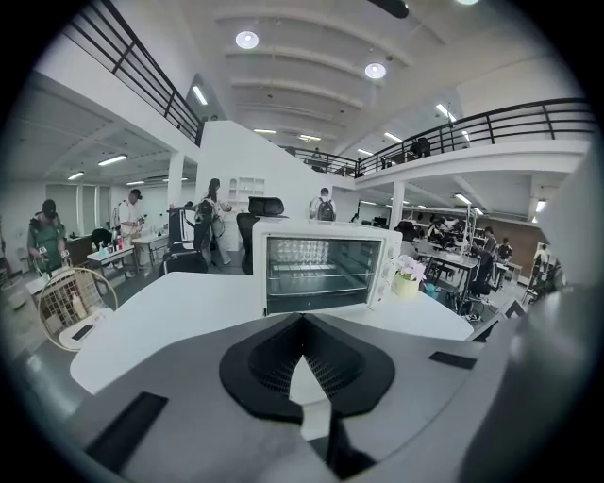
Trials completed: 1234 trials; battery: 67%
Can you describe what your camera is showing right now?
My gripper is pointed at a white toaster oven on a white table, in a large two-level workspace with several people in the background.
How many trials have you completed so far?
I have completed 1234 trials.
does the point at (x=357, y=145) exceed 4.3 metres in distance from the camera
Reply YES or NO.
YES
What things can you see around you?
I can see a toaster oven, flowers in a pot, a white table, an office chair, desks, people, black railings and ceiling lights.
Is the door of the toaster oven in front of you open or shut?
It's shut.
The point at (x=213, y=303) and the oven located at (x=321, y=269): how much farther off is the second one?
The oven located at (x=321, y=269) is farther by 0.18 metres.
